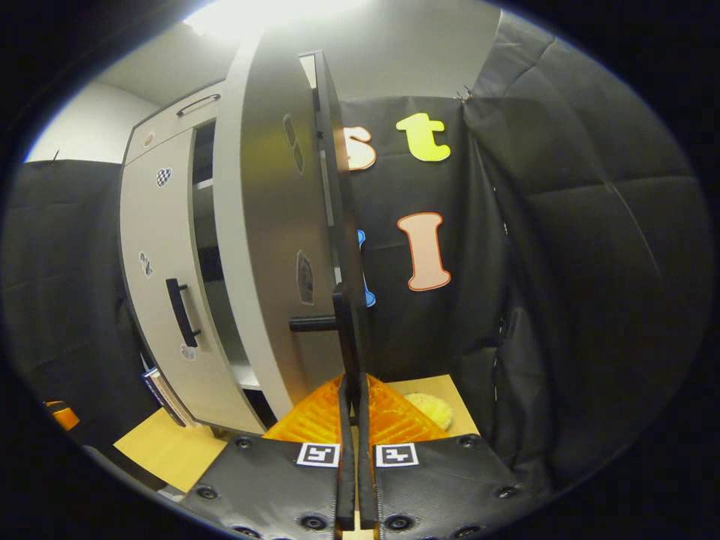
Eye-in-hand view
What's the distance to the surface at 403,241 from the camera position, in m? I'd estimate 0.846 meters.
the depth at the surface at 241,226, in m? 0.086 meters from the camera.
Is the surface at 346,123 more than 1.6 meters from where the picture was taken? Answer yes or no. No
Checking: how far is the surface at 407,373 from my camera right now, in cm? Roughly 91.9 centimeters.
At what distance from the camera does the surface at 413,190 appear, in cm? 83.0 centimeters from the camera.
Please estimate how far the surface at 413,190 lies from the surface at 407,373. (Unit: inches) It comes to 32.8 inches.
